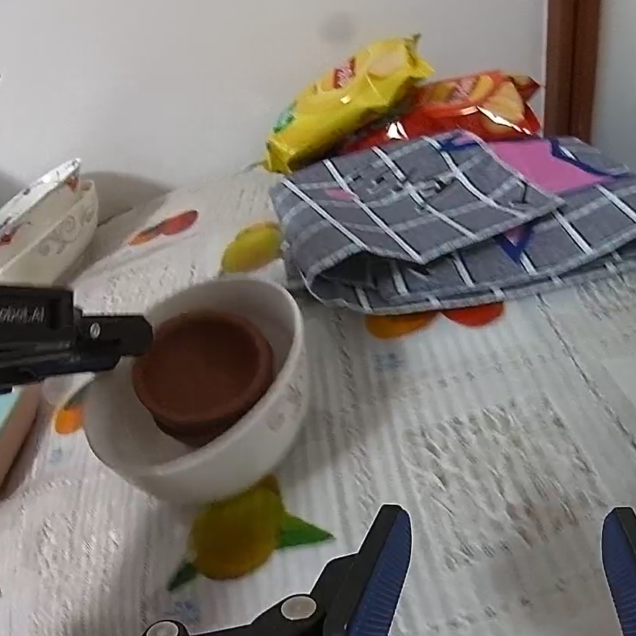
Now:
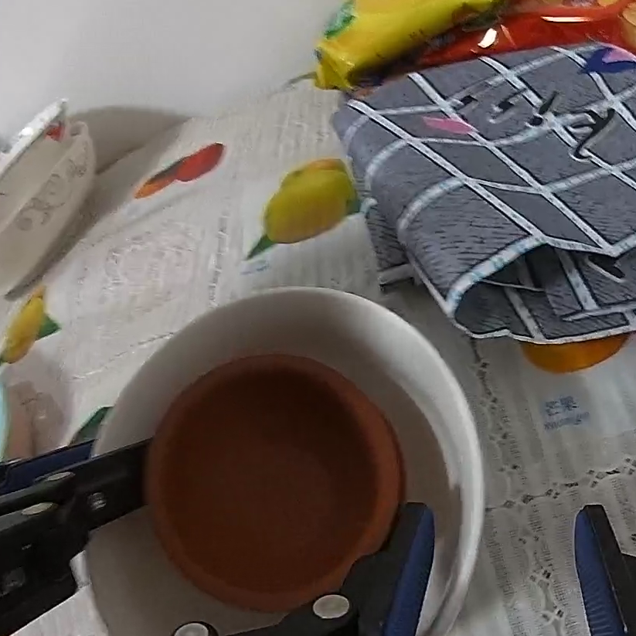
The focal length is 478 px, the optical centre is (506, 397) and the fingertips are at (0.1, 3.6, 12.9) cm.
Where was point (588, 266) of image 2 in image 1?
[407, 271]
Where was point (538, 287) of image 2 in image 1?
[376, 286]
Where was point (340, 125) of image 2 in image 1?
[273, 196]
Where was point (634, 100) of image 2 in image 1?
[472, 170]
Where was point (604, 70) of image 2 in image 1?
[452, 150]
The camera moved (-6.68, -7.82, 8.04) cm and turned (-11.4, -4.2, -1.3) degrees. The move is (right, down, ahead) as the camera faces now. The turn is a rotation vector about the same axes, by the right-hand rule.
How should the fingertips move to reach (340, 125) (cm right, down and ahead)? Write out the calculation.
Match in image 1: (273, 196)
Lens distortion: too large to triangulate
Estimated depth ≈ 20.3 cm
Right of the camera ≈ -8.4 cm
Down from the camera ≈ -13.8 cm
From the fingertips = (right, down, depth) − fingertips = (-8.4, -13.8, 20.3) − (0.1, 3.6, 12.9) = (-8.5, -17.4, 7.4) cm
Between the fingers? no
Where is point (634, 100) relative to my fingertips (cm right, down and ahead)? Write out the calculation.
Match in image 1: (472, 170)
Lens distortion: too large to triangulate
Estimated depth ≈ 20.8 cm
Right of the camera ≈ 6.7 cm
Down from the camera ≈ -15.5 cm
From the fingertips = (right, down, depth) − fingertips = (6.7, -15.5, 20.8) − (0.1, 3.6, 12.9) = (6.6, -19.1, 7.9) cm
Between the fingers? no
